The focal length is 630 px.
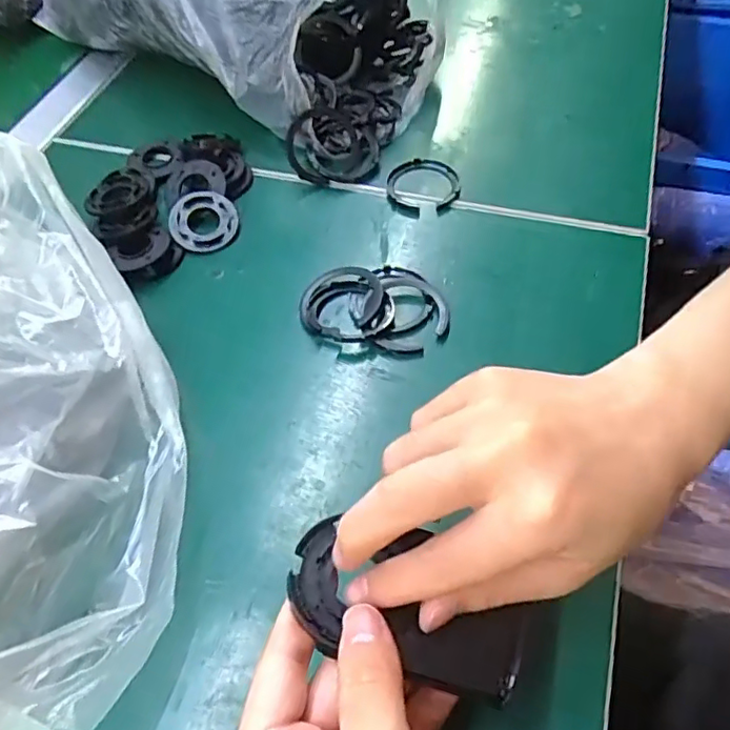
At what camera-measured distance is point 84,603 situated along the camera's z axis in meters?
0.27

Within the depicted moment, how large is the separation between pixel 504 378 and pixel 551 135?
11.48 inches

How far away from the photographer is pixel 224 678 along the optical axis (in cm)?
26.6

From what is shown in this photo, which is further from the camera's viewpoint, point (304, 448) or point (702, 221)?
point (702, 221)

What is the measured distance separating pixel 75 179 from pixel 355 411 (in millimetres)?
312

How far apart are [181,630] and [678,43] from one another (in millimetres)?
1235

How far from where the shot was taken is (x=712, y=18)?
107.7 cm

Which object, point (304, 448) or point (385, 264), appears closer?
point (304, 448)

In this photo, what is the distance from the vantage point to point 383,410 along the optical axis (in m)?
0.34

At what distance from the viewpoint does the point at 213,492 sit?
0.31 m

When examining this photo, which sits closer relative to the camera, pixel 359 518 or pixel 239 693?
pixel 359 518

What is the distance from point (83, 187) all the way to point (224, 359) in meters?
0.23

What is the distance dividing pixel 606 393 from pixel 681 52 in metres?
1.12

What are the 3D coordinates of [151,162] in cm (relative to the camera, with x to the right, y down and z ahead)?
(-15.7, -15.0, 46.4)

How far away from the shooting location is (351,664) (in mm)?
204

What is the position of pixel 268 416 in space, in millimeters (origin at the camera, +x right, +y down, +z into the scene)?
(-52, 28, 338)

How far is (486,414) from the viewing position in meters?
0.23

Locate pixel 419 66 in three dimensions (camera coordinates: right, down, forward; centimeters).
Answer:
(4.2, -23.0, 48.5)

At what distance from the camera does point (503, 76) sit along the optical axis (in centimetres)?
50.3

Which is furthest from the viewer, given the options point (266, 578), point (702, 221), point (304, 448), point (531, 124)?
point (702, 221)

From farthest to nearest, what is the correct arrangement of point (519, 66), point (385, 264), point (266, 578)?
point (519, 66) > point (385, 264) > point (266, 578)

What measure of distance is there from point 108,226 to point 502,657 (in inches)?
13.45

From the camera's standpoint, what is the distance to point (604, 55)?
0.54 m
